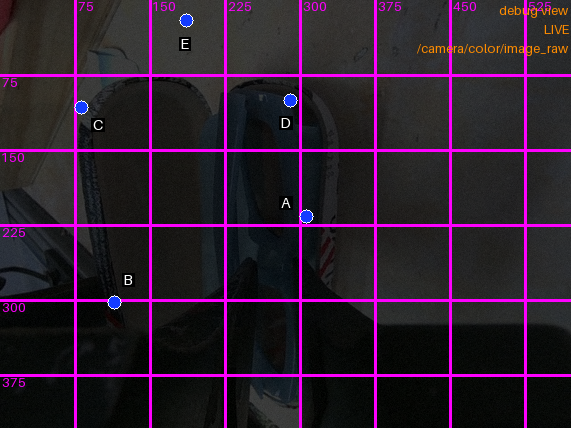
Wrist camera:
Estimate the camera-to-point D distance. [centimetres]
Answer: 13.5 centimeters
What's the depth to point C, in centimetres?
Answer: 29.6 centimeters
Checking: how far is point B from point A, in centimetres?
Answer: 8.0 centimeters
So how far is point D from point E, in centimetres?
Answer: 9.1 centimeters
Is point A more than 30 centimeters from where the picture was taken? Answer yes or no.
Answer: No
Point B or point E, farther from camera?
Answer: Point E
